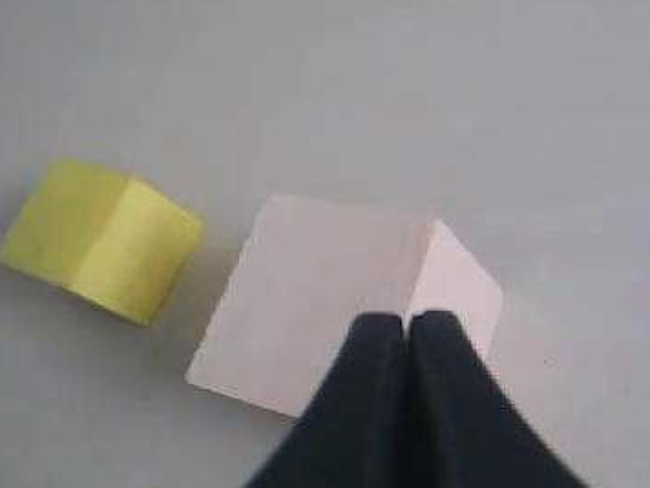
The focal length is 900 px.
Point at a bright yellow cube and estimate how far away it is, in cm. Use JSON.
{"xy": [95, 233], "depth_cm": 42.5}
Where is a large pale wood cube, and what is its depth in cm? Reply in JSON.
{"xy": [322, 264], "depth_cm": 33.7}
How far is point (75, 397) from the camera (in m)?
0.457
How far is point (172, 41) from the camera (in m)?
0.575
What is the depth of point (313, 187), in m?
0.463
